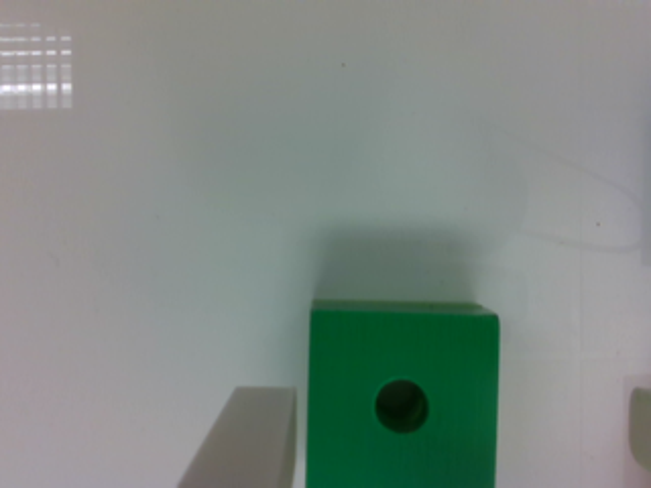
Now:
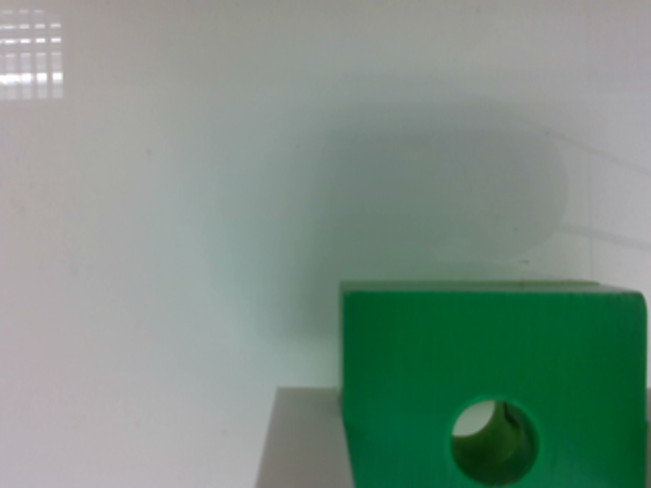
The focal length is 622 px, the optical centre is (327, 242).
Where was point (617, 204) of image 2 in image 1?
[520, 257]
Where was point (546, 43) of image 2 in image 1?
[466, 135]
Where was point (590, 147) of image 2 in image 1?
[500, 213]
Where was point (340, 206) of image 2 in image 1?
[309, 255]
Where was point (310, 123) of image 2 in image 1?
[287, 192]
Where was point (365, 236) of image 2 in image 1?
[328, 279]
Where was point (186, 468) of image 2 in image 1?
[188, 456]
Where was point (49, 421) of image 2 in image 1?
[84, 419]
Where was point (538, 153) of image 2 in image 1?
[460, 217]
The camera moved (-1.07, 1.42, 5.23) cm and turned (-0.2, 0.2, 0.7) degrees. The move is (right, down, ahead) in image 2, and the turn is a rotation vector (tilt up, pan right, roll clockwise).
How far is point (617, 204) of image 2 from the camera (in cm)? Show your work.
Match in image 1: (520, 257)
Lens distortion: small
With the camera's turn undone = (520, 257) rotated by (0.2, -0.2, -0.7) degrees = (518, 252)
Parallax in x = 518 - 617 = -99 px
Pixels from centre = 518 - 327 = 191 px
Depth = (focal length × move right - pixels from centre × move ahead) / parallax = (622 × (-1.07) - 191 × 5.23) / (-99) = (-665.54 - 998.93) / (-99) = -1664.47 / (-99) = 16.8 cm
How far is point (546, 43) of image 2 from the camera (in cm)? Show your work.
Match in image 1: (466, 135)
Lens distortion: small
With the camera's turn undone = (466, 135) rotated by (0.2, -0.2, -0.7) degrees = (462, 131)
Parallax in y = 131 - 43 = 88 px
Pixels from centre = 131 - 242 = -111 px
Depth = (focal length × move down - pixels from centre × move ahead) / parallax = (622 × 1.42 - (-111) × 5.23) / 88 = (883.24 - (-580.53)) / 88 = 1463.77 / 88 = 16.6 cm
